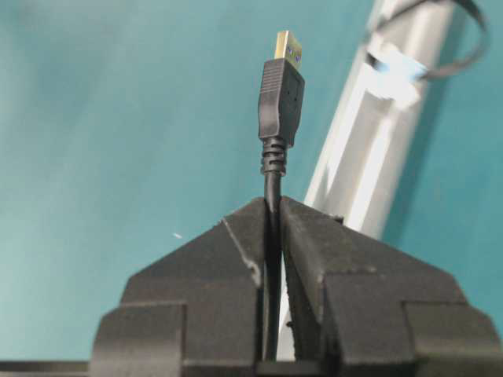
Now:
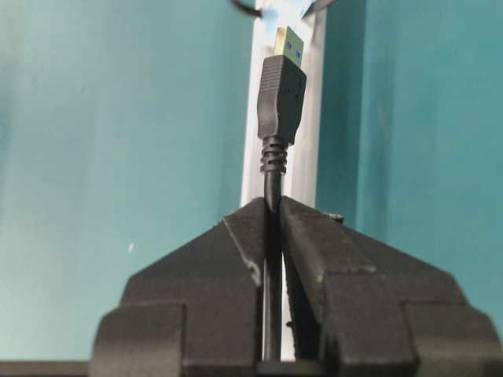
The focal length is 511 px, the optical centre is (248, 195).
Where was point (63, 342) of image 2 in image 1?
[84, 310]
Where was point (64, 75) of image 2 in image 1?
[160, 56]
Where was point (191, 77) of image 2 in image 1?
hidden
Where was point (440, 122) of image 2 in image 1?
[486, 209]
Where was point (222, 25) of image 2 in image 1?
[319, 61]
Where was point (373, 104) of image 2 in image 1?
[433, 175]
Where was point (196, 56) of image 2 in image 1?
hidden
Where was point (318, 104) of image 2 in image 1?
[399, 160]
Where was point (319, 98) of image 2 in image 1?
[401, 155]
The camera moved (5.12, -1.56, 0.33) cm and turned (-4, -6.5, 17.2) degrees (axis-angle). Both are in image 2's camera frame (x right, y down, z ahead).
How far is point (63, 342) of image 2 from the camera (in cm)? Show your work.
In image 1: (84, 310)
Lens distortion: small
With the camera's turn undone = (84, 310) rotated by (4, 6.5, -17.2) degrees = (181, 304)
Disparity in x = 181 − 63 = 118 px
Pixels from centre = 181 − 248 = -67 px
Depth = (focal length × move right − pixels from centre × move ahead) ÷ disparity = (511 × 5.12 − (-67) × 0.33) ÷ 118 = (2616.32 − (-22.11)) ÷ 118 = 2638.43 ÷ 118 = 22.4 cm
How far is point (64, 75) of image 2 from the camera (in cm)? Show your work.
In image 1: (160, 56)
Lens distortion: small
With the camera's turn undone = (160, 56) rotated by (4, 6.5, -17.2) degrees = (174, 44)
Disparity in x = 174 − 64 = 110 px
Pixels from centre = 174 − 248 = -74 px
Depth = (focal length × move right − pixels from centre × move ahead) ÷ disparity = (511 × 5.12 − (-74) × 0.33) ÷ 110 = (2616.32 − (-24.42)) ÷ 110 = 2640.74 ÷ 110 = 24.0 cm
